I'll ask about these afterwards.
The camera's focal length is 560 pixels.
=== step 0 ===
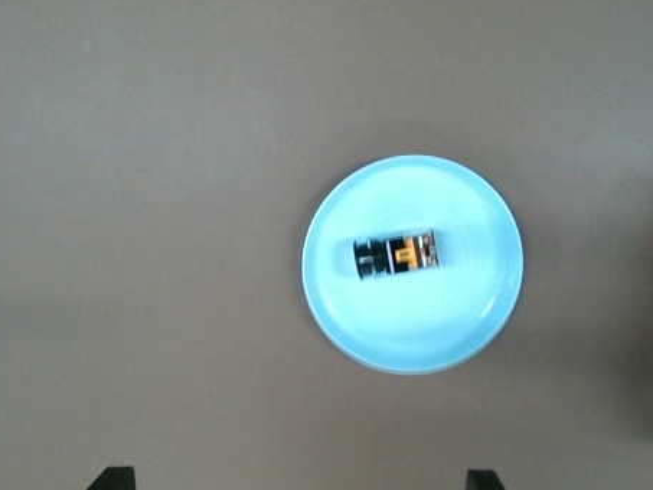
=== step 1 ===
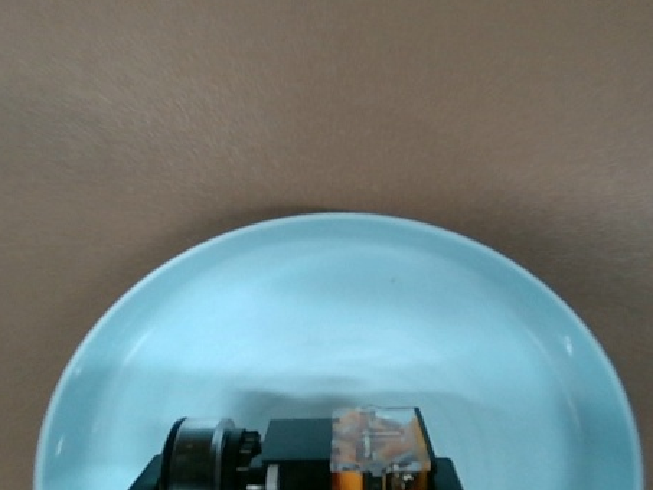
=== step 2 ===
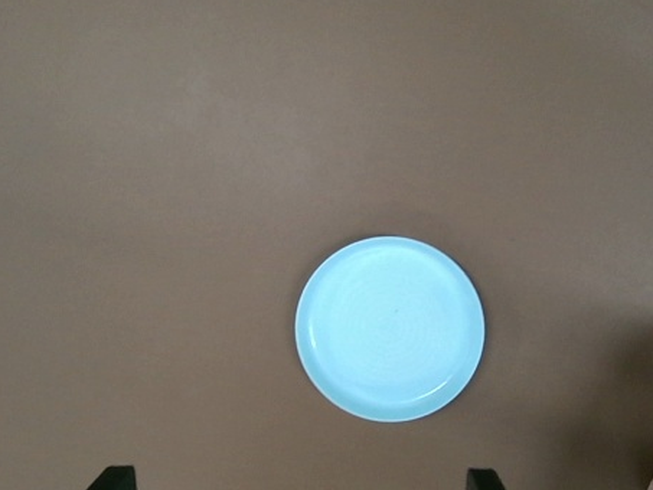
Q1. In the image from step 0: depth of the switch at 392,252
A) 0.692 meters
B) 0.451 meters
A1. B

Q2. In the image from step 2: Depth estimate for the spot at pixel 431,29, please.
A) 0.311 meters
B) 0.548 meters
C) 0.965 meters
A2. B

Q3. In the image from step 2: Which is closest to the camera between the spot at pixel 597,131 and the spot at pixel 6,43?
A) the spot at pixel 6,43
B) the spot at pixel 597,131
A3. B

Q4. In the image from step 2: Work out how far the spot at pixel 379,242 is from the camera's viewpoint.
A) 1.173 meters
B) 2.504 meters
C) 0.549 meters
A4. C

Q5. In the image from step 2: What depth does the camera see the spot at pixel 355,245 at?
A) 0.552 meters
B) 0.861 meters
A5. A

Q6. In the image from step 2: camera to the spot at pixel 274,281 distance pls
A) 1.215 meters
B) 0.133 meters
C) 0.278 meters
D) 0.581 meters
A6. D

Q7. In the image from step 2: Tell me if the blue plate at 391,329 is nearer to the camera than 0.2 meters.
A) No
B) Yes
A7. A

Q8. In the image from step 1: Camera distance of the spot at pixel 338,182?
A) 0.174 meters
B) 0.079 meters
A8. A

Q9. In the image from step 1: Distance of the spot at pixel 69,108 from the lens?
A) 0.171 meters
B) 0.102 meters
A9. A

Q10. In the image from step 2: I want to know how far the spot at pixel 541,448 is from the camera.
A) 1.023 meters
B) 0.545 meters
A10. B

